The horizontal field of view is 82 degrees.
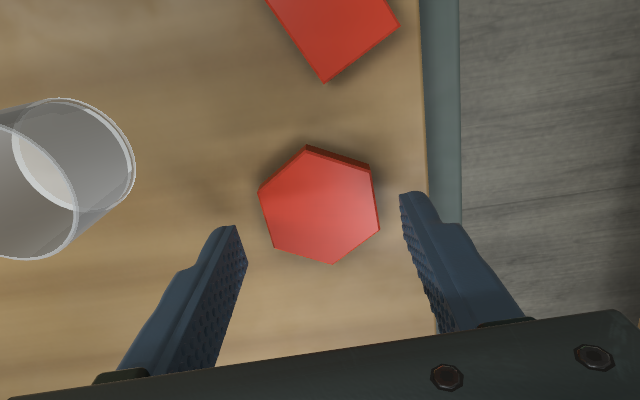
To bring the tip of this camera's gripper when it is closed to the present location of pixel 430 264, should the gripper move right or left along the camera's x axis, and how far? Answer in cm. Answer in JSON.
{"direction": "right", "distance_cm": 3.0}

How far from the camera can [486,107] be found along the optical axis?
98.4 centimetres

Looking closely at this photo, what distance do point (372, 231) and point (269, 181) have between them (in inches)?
2.04

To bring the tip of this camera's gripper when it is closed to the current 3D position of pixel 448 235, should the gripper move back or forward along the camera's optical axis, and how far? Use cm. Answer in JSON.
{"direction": "back", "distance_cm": 4.2}

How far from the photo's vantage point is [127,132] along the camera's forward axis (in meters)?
0.162

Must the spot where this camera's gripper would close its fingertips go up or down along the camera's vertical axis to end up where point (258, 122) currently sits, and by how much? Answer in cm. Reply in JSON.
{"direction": "up", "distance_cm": 4.6}

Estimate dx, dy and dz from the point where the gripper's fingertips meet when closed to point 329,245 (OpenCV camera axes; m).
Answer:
(0.004, 0.009, 0.020)

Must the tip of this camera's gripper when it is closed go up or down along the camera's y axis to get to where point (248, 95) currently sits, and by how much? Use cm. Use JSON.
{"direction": "up", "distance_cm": 5.6}

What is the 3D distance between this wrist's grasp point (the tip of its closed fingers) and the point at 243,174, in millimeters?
46

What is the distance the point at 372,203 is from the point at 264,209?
0.158 feet

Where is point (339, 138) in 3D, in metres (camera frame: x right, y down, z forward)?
(0.009, -0.027, 0.161)

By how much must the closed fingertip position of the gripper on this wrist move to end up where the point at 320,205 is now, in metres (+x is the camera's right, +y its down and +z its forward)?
(0.000, -0.010, 0.011)

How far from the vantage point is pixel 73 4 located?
0.463ft

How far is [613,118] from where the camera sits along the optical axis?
0.990 m

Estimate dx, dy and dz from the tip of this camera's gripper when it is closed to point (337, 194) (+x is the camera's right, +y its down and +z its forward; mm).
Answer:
(8, -15, 9)

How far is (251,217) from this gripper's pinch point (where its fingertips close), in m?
0.042

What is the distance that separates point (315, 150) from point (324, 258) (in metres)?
0.052

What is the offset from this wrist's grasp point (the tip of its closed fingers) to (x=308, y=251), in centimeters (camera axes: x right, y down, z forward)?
(-0.5, 1.2, 2.1)

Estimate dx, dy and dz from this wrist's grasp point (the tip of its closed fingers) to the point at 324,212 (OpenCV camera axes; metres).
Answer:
(0.002, -0.007, 0.013)

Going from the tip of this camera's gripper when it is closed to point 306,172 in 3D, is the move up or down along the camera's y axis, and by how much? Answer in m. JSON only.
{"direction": "up", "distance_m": 0.024}
